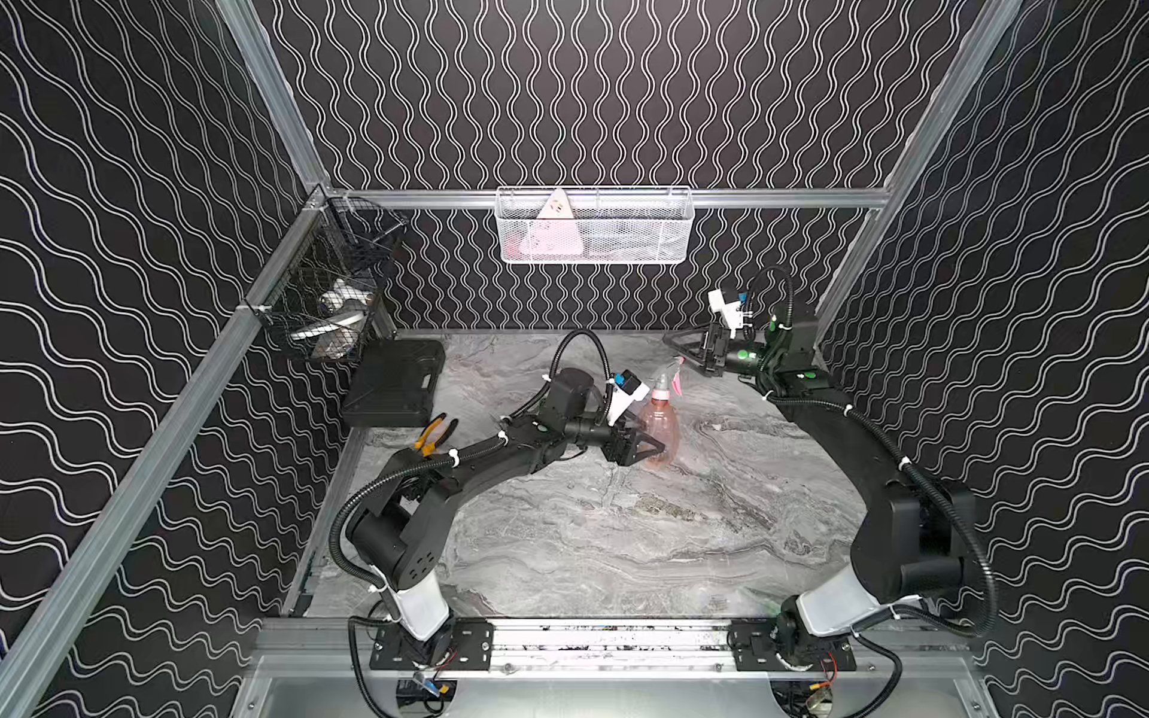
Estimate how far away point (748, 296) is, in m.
0.73
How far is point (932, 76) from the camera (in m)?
0.80
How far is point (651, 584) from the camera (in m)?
0.83
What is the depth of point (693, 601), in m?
0.81
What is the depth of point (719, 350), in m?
0.70
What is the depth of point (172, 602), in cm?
60.2
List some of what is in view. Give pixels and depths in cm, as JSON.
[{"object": "black wire mesh basket", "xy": [323, 301], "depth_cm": 85.9}, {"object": "white items in basket", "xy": [344, 309], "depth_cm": 88.5}, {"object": "pink triangle card", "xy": [553, 230], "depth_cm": 91.6}, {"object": "black plastic case", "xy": [395, 381], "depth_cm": 105.8}]
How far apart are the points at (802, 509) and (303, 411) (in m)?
1.04
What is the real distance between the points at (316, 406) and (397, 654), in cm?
50.9
